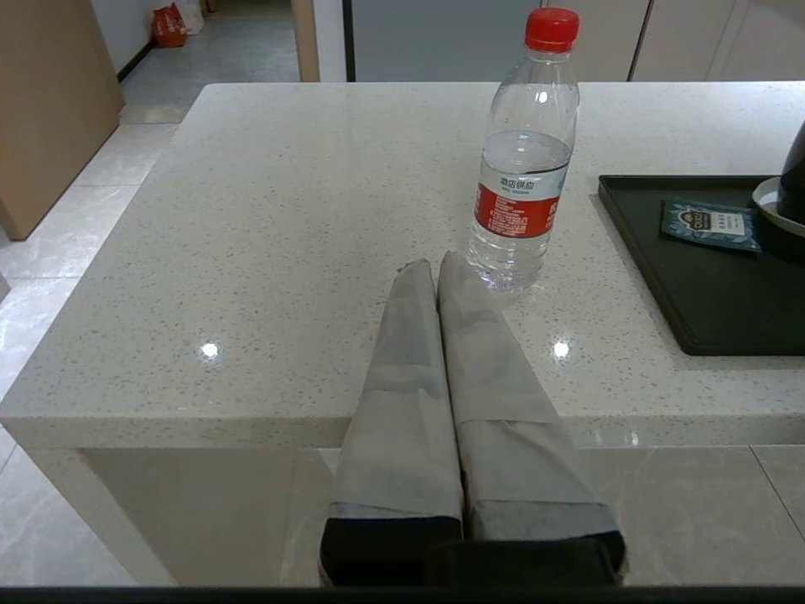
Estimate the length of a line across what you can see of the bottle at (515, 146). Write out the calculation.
Real size ≈ 6.0 cm
Opposite edges: (485, 142), (570, 155)
Size in pixels = √((570 − 485)² + (155 − 142)²) = 86 px
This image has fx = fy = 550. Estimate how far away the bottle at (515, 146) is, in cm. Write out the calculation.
Distance from the camera = focal length × real size ÷ size in pixels = 550 × 6.0 ÷ 86 = 38.4 cm
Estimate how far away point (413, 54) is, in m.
1.669
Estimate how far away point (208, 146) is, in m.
0.649
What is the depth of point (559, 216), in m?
0.541
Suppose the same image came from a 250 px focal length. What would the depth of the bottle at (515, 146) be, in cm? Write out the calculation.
Distance from the camera = focal length × real size ÷ size in pixels = 250 × 6.0 ÷ 86 = 17.4 cm
